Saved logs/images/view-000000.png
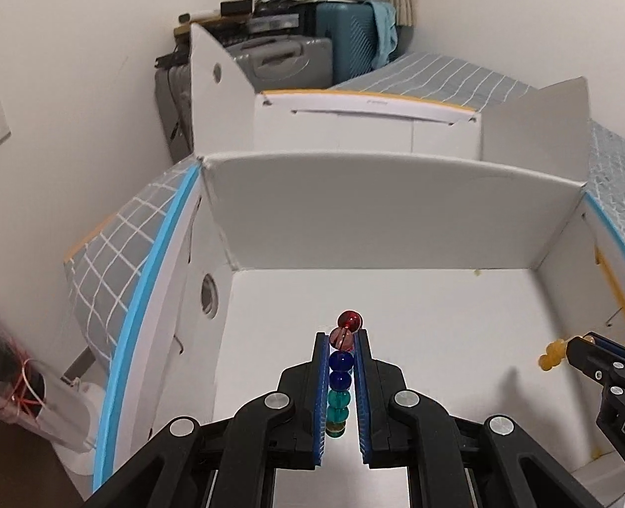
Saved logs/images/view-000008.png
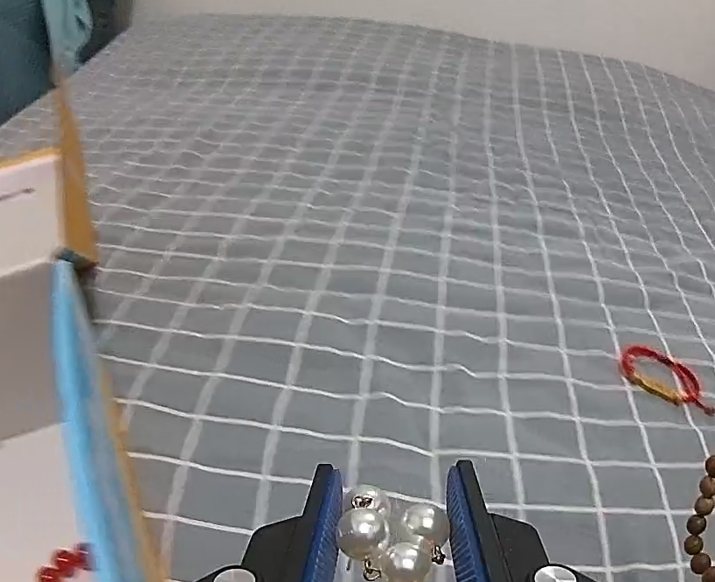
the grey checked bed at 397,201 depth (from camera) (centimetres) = 57.7
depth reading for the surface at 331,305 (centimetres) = 42.2
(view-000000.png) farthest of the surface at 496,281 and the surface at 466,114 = surface at 466,114
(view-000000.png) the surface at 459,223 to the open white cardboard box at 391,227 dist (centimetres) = 6.0
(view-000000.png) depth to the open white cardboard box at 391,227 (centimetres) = 24.4
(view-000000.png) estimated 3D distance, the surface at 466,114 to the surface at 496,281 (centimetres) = 28.2
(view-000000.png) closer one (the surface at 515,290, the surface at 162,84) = surface at 515,290
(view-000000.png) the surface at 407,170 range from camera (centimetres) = 20.4
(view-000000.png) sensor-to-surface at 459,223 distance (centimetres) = 23.8
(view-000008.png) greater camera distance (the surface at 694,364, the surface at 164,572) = surface at 694,364
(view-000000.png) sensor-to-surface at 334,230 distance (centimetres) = 24.9
